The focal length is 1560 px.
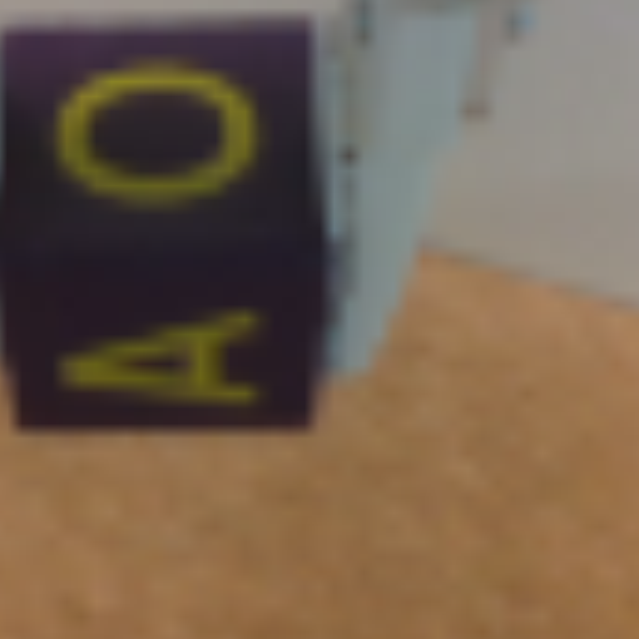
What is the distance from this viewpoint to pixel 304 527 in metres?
0.412

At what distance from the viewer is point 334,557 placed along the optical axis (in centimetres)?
40.8

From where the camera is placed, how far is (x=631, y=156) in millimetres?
442

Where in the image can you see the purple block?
[170, 230]

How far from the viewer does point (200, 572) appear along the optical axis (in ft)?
1.300

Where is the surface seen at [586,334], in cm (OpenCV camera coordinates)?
(7.9, 0.4, 47.3)

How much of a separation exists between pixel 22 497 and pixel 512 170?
16.8 centimetres

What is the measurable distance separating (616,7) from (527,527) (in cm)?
14.0

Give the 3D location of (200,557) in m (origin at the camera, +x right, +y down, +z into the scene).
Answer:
(-0.030, 0.061, 0.398)

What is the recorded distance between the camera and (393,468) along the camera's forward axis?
1.409 ft

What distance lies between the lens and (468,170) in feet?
1.491

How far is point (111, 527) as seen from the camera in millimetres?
397

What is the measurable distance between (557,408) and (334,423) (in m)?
0.068

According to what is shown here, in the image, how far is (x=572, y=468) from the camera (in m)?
0.444

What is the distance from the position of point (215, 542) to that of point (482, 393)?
0.314ft
